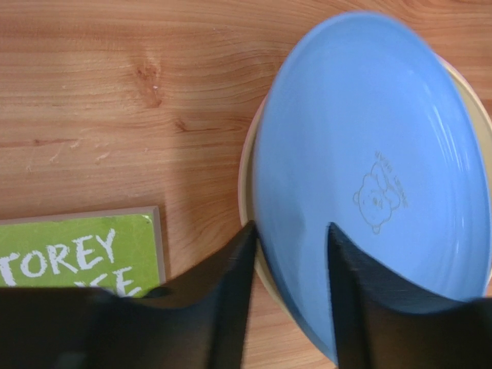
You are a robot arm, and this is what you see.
Measured left/right from the fingertips, the blue plate near (367, 164) sits 0.040 meters to the right.
In the photo, the tan plate near (487, 137) is found to the right of the gripper.
Moving straight along its axis, the tool tip reaches the level of the tan plate near (487, 137) after 0.090 meters.
The straight-line distance between the gripper tips and the green book near (86, 249) is 0.095 meters.
